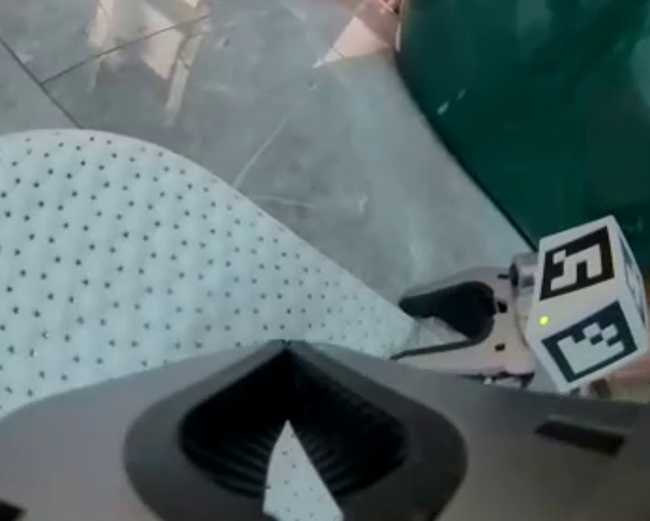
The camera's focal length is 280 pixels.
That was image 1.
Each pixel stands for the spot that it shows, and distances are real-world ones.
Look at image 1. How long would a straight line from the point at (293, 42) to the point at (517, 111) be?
393 millimetres
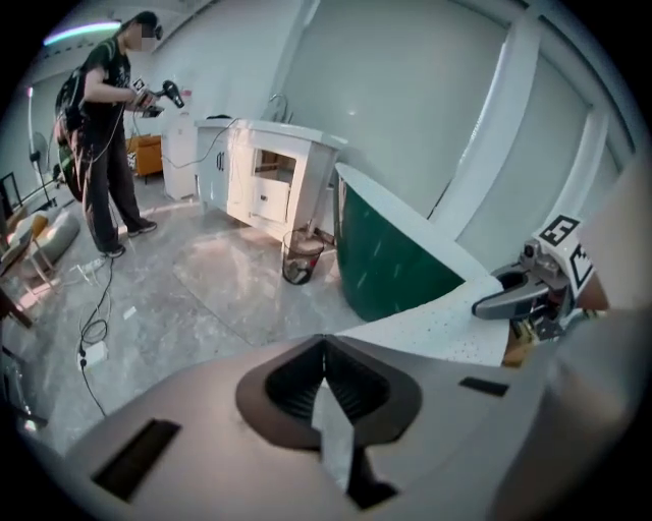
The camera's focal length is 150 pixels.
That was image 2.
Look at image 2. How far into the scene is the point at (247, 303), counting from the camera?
727 millimetres
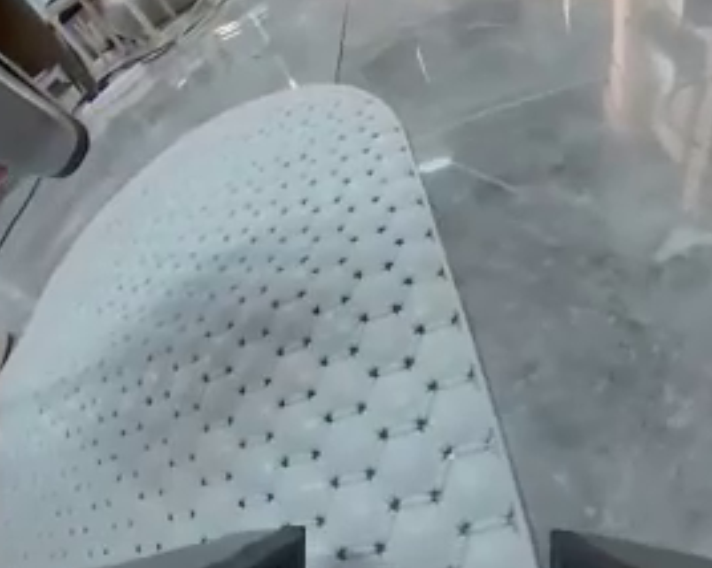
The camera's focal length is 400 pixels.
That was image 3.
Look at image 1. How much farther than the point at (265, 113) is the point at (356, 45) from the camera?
178 millimetres
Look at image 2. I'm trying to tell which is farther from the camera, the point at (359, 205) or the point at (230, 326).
the point at (230, 326)
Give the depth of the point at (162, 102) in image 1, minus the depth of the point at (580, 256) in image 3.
66 millimetres
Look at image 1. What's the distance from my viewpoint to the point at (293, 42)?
326 millimetres
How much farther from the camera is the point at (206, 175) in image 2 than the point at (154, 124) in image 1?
692 millimetres
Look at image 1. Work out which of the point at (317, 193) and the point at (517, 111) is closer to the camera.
the point at (317, 193)
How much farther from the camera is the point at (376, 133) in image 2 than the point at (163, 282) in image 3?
681 millimetres
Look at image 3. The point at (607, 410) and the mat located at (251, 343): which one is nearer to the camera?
the point at (607, 410)
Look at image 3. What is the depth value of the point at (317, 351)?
156 millimetres
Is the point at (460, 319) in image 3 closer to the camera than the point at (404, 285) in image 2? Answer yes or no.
yes
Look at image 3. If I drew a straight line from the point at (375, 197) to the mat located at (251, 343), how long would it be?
90 millimetres
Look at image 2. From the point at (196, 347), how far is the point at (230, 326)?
184 millimetres
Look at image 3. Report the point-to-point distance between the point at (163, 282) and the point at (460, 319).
190 millimetres
